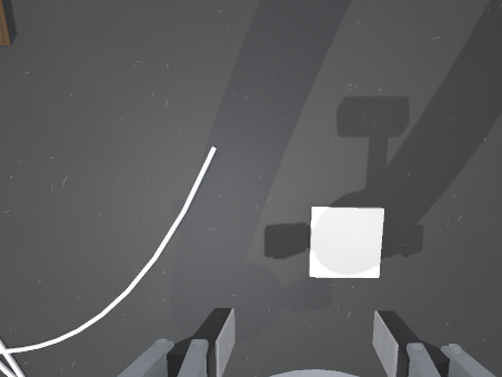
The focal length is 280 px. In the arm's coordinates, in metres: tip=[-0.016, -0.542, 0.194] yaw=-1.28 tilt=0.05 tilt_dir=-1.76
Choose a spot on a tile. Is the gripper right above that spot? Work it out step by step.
Tile: at (345, 241)
Where the gripper would land: (295, 262)
Gap right in the picture ≈ 0.045 m
Gap up in the picture ≈ 0.022 m
Picture right, in the arm's axes = (cos(yaw), sin(yaw)) = (cos(-1.28), sin(-1.28)) = (0.287, -0.958)
Picture up, in the arm's axes = (-sin(yaw), cos(yaw)) = (0.958, 0.287)
Move = gap right × picture right + gap up × picture up = 0.045 × (0.287, -0.958) + 0.022 × (0.958, 0.287) = (0.034, -0.037) m
Target = tip + move = (-0.016, -0.542) + (0.034, -0.037) = (0.018, -0.579) m
Distance to move = √(0.034² + (-0.037)²) = 0.050 m
Lined up (within 0.02 m)? 0.050 ≥ 0.02, so no
